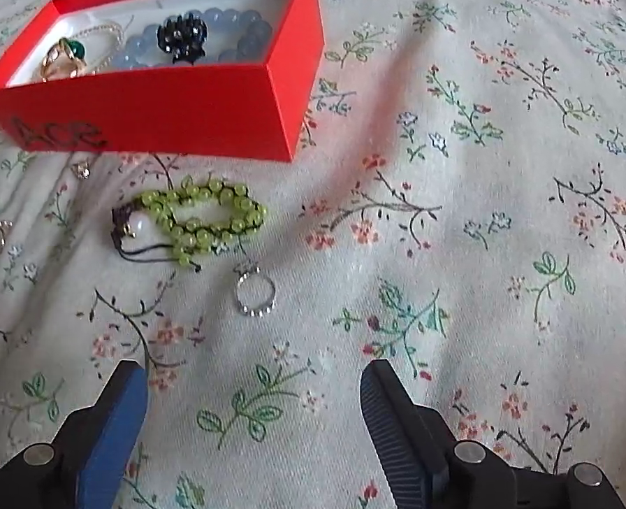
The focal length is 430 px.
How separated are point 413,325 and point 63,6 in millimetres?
286

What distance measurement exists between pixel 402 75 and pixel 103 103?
0.154m

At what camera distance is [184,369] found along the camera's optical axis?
0.152 metres

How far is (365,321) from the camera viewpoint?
16.0 cm

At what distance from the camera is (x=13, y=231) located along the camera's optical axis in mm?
199

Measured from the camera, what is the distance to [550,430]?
13.5 cm

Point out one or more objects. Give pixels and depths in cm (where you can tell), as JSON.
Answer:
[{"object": "pale floral bedspread", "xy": [549, 206], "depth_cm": 17.6}, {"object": "lime-green bracelet", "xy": [203, 221]}, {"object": "red box", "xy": [158, 115], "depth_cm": 18.0}]

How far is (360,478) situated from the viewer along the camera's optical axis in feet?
0.426

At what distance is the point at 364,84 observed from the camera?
220mm

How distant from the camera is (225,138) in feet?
0.613

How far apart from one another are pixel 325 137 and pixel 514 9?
0.185 meters

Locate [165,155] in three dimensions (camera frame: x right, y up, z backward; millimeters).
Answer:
(-74, 51, -206)

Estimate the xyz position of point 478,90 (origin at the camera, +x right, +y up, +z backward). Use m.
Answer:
(0.093, 0.088, -0.211)

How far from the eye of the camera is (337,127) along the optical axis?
207mm

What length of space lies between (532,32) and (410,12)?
0.277 feet

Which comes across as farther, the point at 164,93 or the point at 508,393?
the point at 164,93

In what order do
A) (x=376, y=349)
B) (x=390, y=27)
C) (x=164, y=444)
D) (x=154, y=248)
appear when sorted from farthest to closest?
(x=390, y=27) → (x=154, y=248) → (x=376, y=349) → (x=164, y=444)

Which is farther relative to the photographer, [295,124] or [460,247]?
[295,124]
